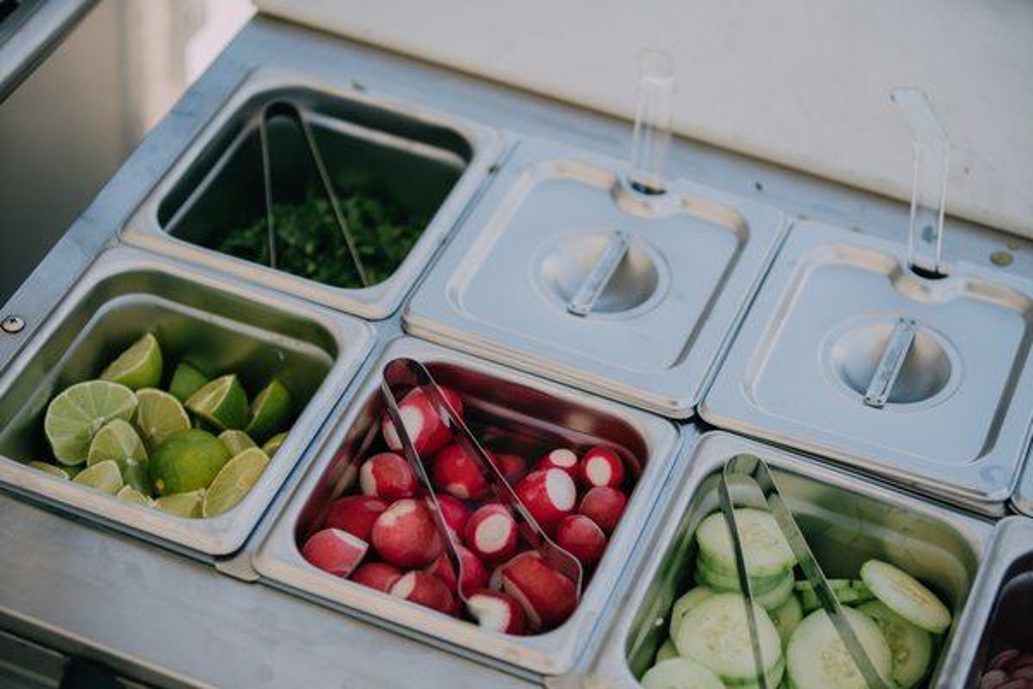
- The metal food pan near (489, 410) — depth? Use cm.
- 108.8 cm
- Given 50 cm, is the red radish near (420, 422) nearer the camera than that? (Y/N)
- N
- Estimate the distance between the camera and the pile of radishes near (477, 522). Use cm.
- 101.9 cm
